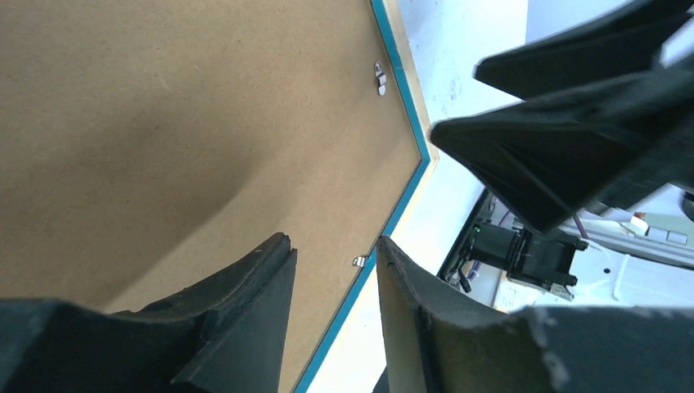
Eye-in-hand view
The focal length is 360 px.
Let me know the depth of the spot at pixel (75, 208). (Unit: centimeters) Roughly 11.7 centimeters.
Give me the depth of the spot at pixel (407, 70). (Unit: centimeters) Maybe 25.0 centimeters.
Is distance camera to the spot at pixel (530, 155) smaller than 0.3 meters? Yes.
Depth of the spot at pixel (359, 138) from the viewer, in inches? 9.5 inches.
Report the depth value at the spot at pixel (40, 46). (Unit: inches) Approximately 4.0 inches.
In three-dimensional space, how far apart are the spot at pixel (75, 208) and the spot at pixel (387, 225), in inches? Somewhere around 8.9 inches.
